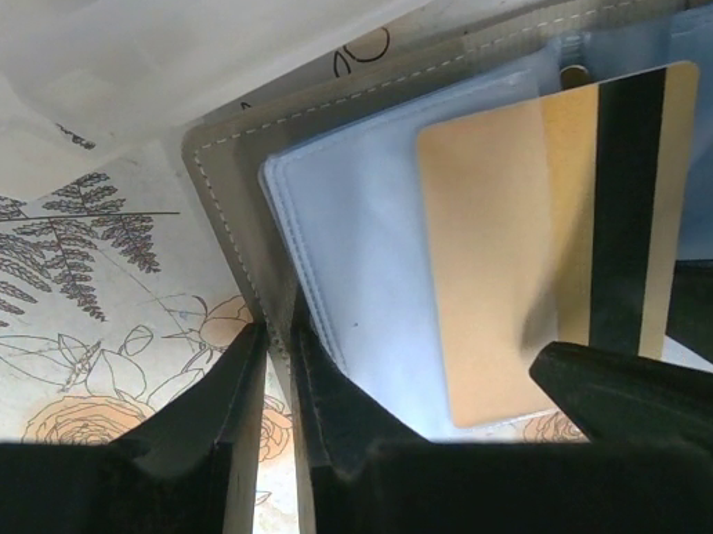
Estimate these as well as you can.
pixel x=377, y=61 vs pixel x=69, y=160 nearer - Pixel x=69, y=160.
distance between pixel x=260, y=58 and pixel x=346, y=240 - 5 cm.
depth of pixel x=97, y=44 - 6 cm.
